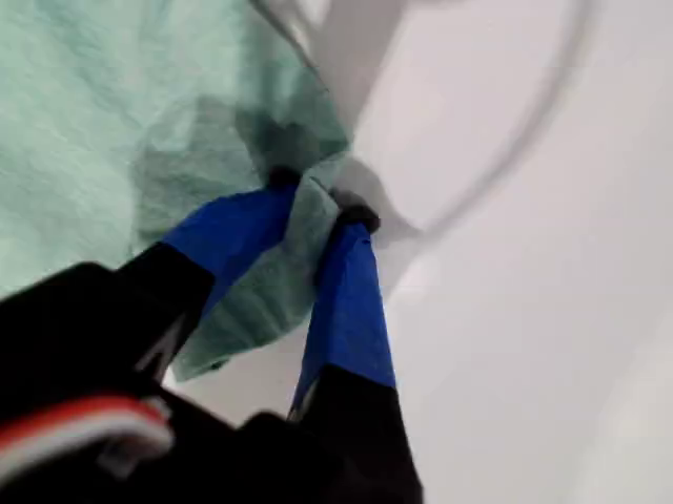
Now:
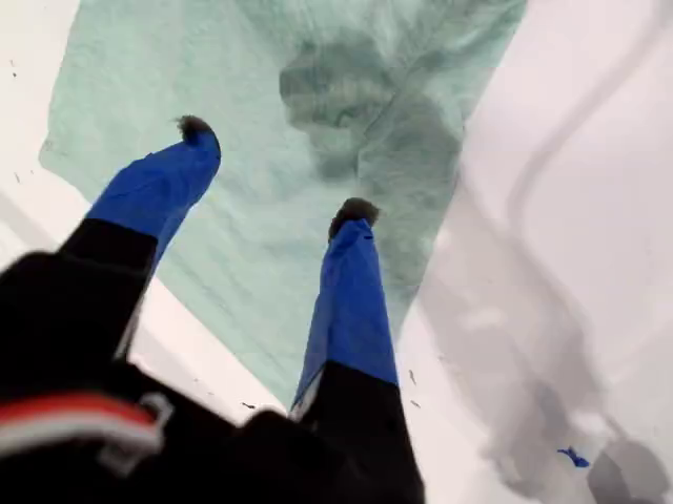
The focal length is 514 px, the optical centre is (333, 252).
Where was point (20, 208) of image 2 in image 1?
out of view
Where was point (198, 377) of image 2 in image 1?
out of view
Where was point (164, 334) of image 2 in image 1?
out of view
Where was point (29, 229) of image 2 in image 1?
out of view
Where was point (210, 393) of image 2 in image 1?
out of view
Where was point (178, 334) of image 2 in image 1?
out of view
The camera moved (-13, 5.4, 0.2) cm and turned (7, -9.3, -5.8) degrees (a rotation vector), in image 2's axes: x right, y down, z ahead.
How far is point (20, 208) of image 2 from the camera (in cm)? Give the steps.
In image 1: out of view, so can't triangulate
Depth by eye ~ 38.6 cm
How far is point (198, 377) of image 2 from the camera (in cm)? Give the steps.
In image 1: out of view, so can't triangulate
Depth by eye ~ 38.3 cm
